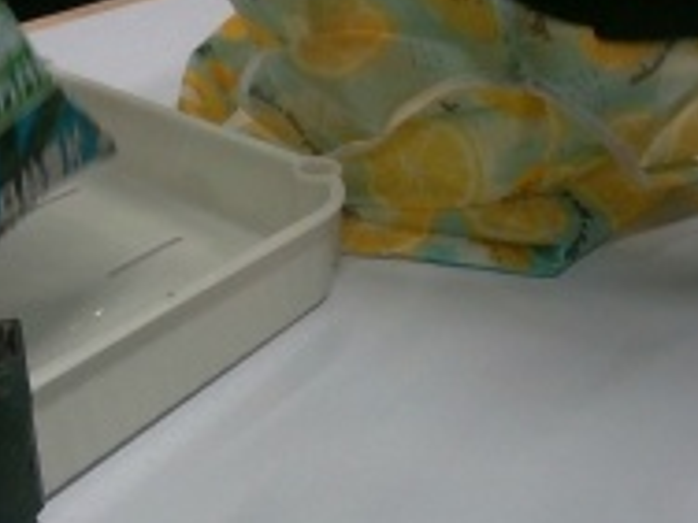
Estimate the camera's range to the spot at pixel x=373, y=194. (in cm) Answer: 31
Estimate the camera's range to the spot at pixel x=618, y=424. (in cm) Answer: 23
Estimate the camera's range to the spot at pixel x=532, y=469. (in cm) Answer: 21
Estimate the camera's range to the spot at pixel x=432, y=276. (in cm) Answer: 29
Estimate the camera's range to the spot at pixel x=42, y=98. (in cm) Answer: 23
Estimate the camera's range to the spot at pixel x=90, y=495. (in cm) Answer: 21
